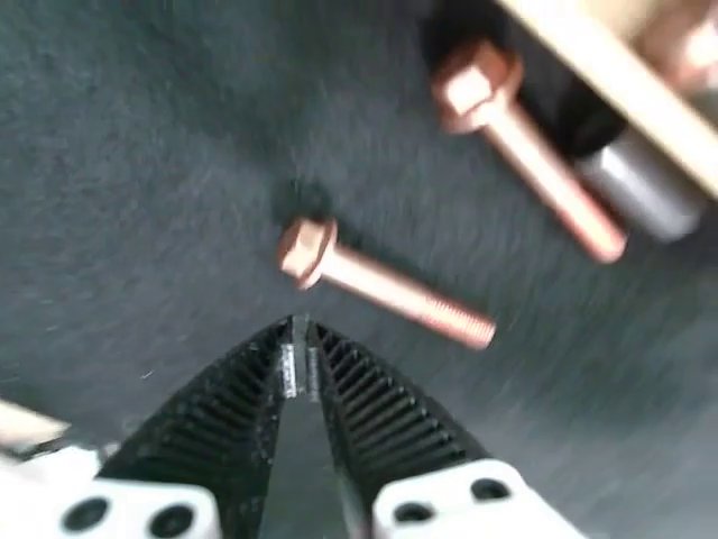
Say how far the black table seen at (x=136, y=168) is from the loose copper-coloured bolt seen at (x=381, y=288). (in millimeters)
84 mm
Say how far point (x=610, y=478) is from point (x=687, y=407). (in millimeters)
44 mm
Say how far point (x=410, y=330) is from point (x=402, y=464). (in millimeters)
88 mm
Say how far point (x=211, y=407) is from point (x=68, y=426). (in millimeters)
181 mm
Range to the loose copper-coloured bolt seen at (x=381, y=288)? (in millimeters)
162 mm
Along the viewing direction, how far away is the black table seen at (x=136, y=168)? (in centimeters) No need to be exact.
15 cm
